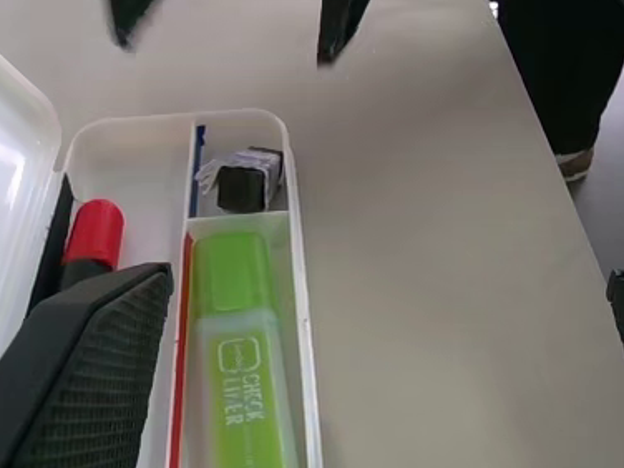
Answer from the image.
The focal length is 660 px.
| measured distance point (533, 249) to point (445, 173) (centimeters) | 5.0 |
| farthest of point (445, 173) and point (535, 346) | point (445, 173) |
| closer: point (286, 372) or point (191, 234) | point (286, 372) |
